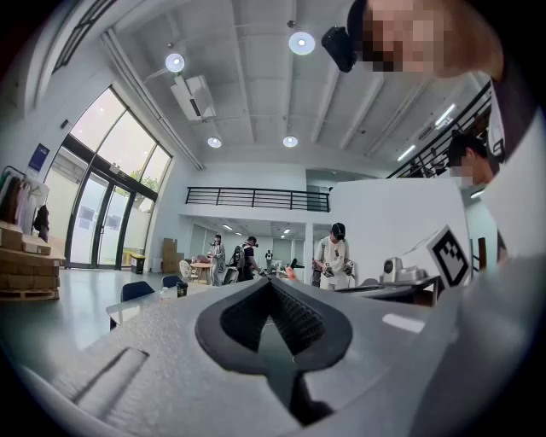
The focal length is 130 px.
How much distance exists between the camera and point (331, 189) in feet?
17.070

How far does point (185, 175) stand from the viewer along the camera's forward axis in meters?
5.071

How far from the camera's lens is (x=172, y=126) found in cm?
352.0

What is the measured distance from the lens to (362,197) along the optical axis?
3090 millimetres

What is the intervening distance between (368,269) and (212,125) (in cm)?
723.3

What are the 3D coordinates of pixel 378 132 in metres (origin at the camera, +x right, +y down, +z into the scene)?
(4.867, -3.860, 4.233)

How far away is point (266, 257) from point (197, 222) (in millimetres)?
5241

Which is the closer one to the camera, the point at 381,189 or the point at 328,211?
the point at 381,189

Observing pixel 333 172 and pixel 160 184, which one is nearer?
pixel 160 184

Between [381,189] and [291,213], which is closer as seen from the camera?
[381,189]

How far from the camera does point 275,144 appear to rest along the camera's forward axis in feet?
19.028

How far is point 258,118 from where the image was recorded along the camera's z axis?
14.891ft

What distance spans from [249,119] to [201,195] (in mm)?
3818

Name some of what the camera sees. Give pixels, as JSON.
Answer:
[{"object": "shrimp", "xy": [290, 272]}]

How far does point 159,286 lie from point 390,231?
5.627 metres

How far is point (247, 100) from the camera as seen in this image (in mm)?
3681

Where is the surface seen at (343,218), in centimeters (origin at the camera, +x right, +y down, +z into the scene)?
(238.0, 2.9, 394.9)

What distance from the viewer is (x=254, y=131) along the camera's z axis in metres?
5.106
